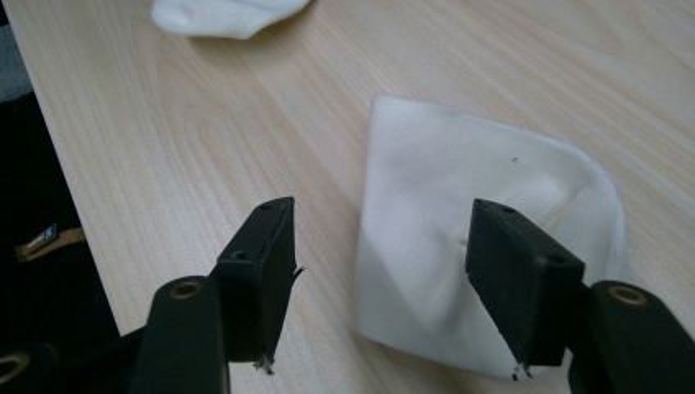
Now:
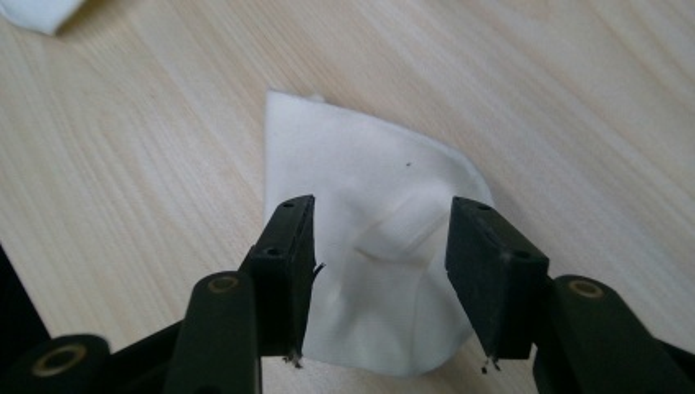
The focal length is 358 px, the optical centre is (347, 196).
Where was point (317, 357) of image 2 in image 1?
[422, 352]
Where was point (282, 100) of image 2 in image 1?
[391, 103]
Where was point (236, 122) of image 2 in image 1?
[330, 133]
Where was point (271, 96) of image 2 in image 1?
[379, 100]
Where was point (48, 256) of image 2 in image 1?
[130, 250]
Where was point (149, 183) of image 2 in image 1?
[241, 184]
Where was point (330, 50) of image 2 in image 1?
[420, 76]
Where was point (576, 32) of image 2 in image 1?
[651, 65]
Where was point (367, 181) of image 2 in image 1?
[472, 176]
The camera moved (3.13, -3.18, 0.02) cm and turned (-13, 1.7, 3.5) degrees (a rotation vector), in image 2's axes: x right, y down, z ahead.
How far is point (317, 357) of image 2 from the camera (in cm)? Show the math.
Same point in image 1: (422, 352)
Lens distortion: small
With the camera's turn undone = (422, 352) rotated by (13, -1.7, -3.5) degrees = (413, 258)
Shift in y = 258 - 357 = -99 px
Pixels from centre = 258 - 196 = 62 px
Depth = (focal length * move down - pixels from centre * move ahead) / shift = (358 * (-3.18) - 62 * 0.02) / (-99) = (-1138.44 - 1.24) / (-99) = -1139.68 / (-99) = 11.5 cm
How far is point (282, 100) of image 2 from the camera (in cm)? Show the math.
Same point in image 1: (391, 103)
Lens distortion: small
With the camera's turn undone = (391, 103) rotated by (13, -1.7, -3.5) degrees = (375, 7)
Shift in x = 375 - 282 = 93 px
Pixels from centre = 375 - 347 = 28 px
Depth = (focal length * move right - pixels from centre * move ahead) / shift = (358 * 3.13 - 28 * 0.02) / 93 = (1120.54 - 0.56) / 93 = 1119.98 / 93 = 12.0 cm
